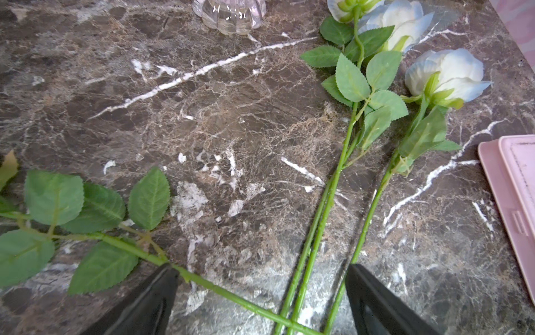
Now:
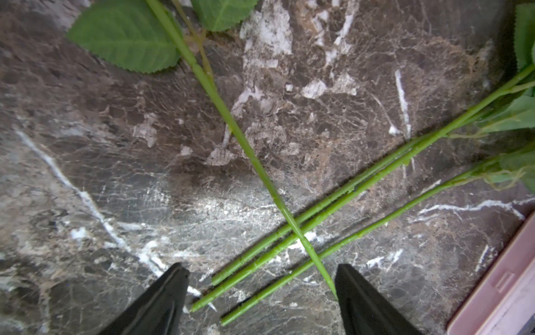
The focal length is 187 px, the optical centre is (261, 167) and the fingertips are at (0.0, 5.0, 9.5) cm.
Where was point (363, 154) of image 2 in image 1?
[300, 218]
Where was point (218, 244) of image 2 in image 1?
out of view
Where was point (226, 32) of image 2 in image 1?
[162, 219]
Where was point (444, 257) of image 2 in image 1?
[447, 241]
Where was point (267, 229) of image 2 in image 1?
[266, 333]
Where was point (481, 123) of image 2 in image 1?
[360, 144]
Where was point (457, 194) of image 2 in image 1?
[400, 188]
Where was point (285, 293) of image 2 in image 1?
out of view
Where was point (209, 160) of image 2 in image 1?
[189, 309]
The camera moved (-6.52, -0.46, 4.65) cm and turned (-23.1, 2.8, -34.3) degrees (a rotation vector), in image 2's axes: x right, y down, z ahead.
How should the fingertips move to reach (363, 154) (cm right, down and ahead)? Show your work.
Same point in image 1: (300, 218)
Lens distortion: small
With the camera's turn undone = (300, 218) rotated by (23.1, -2.8, 34.3) degrees = (277, 155)
Disparity in x = 277 - 363 = -86 px
Pixels from centre = 277 - 261 = 16 px
Depth = (focal length · move right - pixels from centre · move ahead) / disparity = (187 · (-6.52) - 16 · 4.65) / (-86) = (-1219.24 - 74.4) / (-86) = -1293.64 / (-86) = 15.0 cm
Right of the camera = (x - centre x) · depth / focal length = (363 - 261) · 15.0 / 187 = 8.2 cm
Down from the camera = (y - centre y) · depth / focal length = (154 - 167) · 15.0 / 187 = -1.0 cm
Offset = (right, down, depth) - fingertips = (8.2, -1.0, 15.0) - (0.0, 5.0, 9.5) = (8.2, -6.0, 5.5) cm
Between the fingers? no
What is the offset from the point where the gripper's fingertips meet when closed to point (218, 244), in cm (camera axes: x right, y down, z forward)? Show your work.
Same point in image 1: out of view, so can't triangulate
Depth by eye ≈ 14.4 cm
Right of the camera ≈ -3.3 cm
Down from the camera ≈ 5.6 cm
Offset = (right, down, depth) - fingertips = (-3.3, 5.6, 14.4) - (0.0, 5.0, 9.5) = (-3.3, 0.6, 4.9) cm
Between the fingers? no
